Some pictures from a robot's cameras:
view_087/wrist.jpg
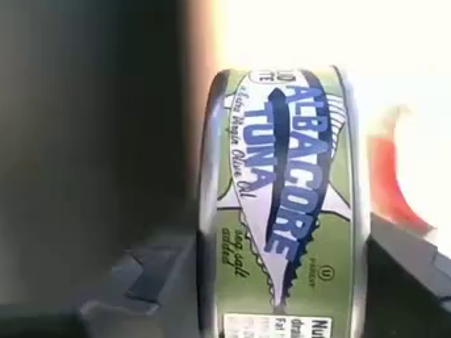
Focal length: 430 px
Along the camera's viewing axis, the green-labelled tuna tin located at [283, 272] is 3.1 in out.
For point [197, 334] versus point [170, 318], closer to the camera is point [170, 318].
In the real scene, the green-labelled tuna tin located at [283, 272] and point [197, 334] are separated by 0.8 in, point to point.
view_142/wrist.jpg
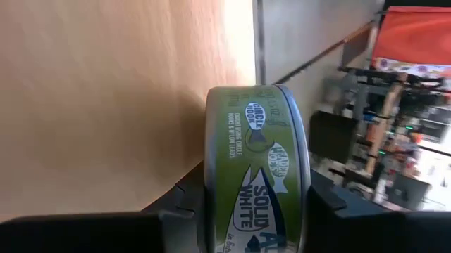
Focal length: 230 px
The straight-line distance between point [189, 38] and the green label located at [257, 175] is 3.3 in.
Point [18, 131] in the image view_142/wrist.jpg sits 3.1 in from the camera.
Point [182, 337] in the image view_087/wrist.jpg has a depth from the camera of 2.8 in.
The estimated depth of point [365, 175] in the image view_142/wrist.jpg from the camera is 153.7 in.
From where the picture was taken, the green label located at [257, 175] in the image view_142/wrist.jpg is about 2.9 in away.
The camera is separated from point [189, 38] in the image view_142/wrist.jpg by 4.7 in.
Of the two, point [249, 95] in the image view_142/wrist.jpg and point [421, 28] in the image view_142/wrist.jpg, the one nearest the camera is point [249, 95] in the image view_142/wrist.jpg.
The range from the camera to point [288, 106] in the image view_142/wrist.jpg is 3.5 in.
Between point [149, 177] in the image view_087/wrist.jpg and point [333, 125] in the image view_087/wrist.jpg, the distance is 10.9 in.
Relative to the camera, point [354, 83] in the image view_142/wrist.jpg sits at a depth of 121.7 in.
